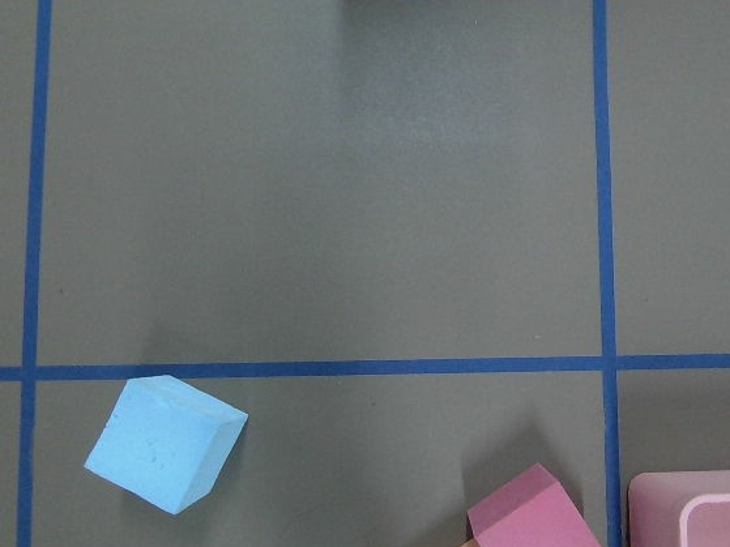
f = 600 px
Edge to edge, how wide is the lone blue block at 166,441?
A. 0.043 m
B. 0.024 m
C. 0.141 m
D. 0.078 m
D.
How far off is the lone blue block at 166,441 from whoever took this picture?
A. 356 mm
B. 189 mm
A.
